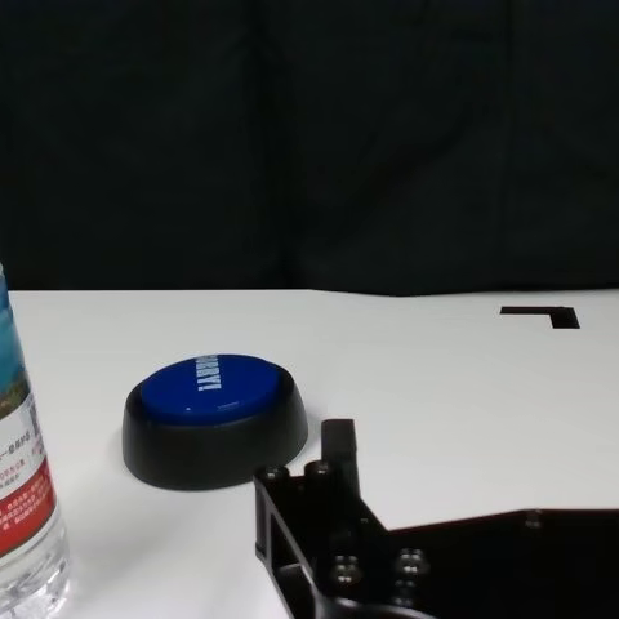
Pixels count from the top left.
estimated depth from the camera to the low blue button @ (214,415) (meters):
0.332
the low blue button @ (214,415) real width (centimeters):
8.4
